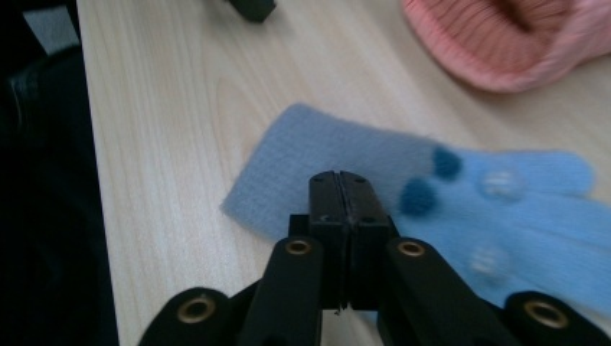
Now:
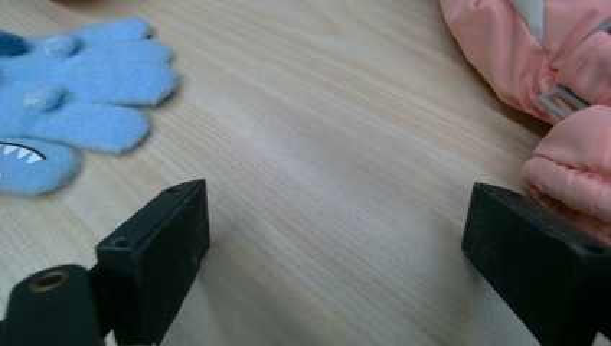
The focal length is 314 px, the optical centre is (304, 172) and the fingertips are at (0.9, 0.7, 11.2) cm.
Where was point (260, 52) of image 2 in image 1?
out of view
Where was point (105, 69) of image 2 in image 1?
[558, 245]
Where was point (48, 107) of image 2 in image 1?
[498, 281]
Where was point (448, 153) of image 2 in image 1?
out of view
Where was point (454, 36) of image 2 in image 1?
out of view
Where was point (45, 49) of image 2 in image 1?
[487, 187]
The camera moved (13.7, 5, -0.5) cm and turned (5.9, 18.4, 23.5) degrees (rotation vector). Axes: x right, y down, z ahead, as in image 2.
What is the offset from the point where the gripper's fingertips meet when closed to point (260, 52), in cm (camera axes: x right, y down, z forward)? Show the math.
Same point in image 1: out of view, so can't triangulate
Estimated depth ≈ 14.5 cm
Right of the camera = (x - centre x) × depth / focal length = (260 - 304) × 14.5 / 314 = -2.0 cm
Down from the camera = (y - centre y) × depth / focal length = (52 - 172) × 14.5 / 314 = -5.5 cm
From the fingertips = (right, down, depth) - fingertips = (-2.0, -5.5, 14.5) - (0.9, 0.7, 11.2) = (-2.9, -6.2, 3.3) cm
Between the fingers? no
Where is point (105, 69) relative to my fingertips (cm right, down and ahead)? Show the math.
Same point in image 1: (558, 245)
Lens distortion: small
With the camera's turn undone = (558, 245) rotated by (-5.9, -18.4, -23.5) degrees = (438, 191)
Parallax in x = 438 - 105 = 333 px
Pixels from centre = 438 - 304 = 134 px
Depth = (focal length × move right - pixels from centre × move ahead) / parallax = (314 × 13.7 - 134 × (-0.5)) / 333 = (4301.8 - (-67)) / 333 = 4368.8 / 333 = 13.1 cm
Right of the camera = (x - centre x) × depth / focal length = (105 - 304) × 13.1 / 314 = -8.3 cm
Down from the camera = (y - centre y) × depth / focal length = (69 - 172) × 13.1 / 314 = -4.3 cm
From the fingertips = (right, down, depth) - fingertips = (-8.3, -4.3, 13.1) - (0.9, 0.7, 11.2) = (-9.2, -5.0, 1.9) cm
Between the fingers? no
